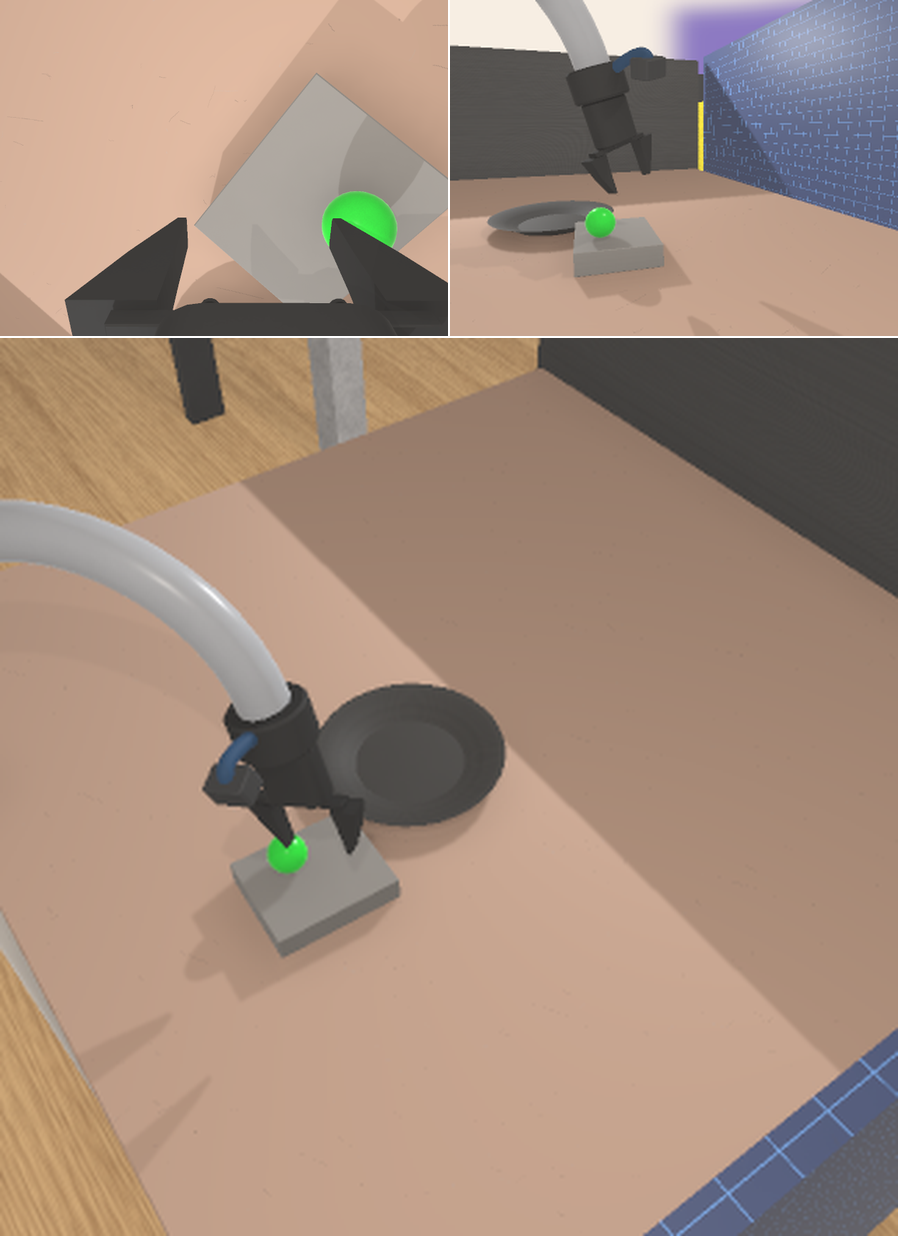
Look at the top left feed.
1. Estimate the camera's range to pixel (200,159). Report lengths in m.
about 0.254 metres
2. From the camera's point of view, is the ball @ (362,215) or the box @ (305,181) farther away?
the box
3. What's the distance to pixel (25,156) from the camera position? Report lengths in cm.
about 31.0 centimetres
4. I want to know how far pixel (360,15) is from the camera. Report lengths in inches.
about 7.8 inches
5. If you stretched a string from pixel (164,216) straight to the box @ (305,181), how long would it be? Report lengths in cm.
about 13.1 centimetres
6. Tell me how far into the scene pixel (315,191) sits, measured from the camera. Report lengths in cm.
about 20.1 centimetres
